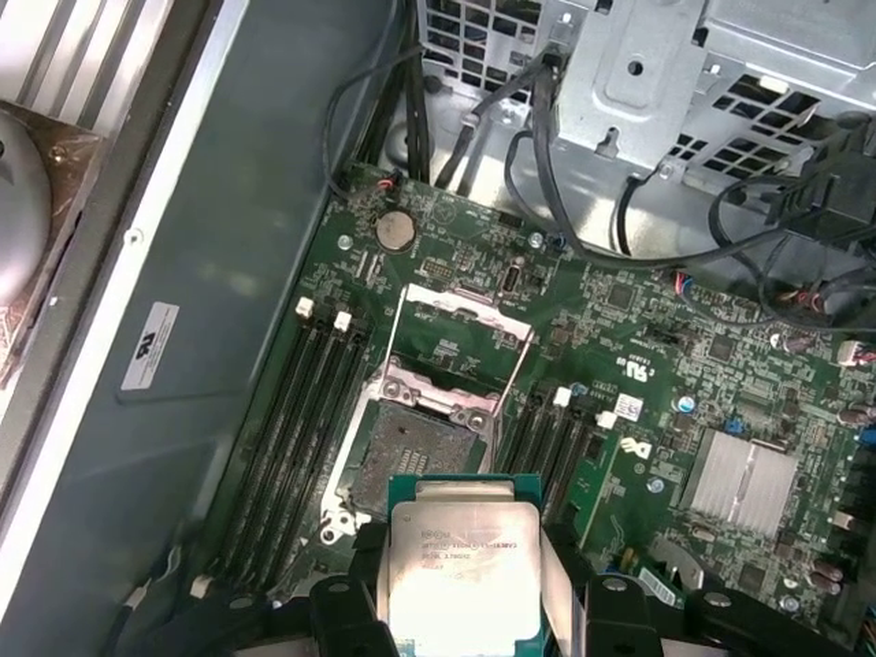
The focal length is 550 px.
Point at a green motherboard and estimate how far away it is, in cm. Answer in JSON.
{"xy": [631, 396], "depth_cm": 28.1}
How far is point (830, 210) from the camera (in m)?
0.209
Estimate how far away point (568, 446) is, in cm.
27.6
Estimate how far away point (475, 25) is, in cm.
24.7
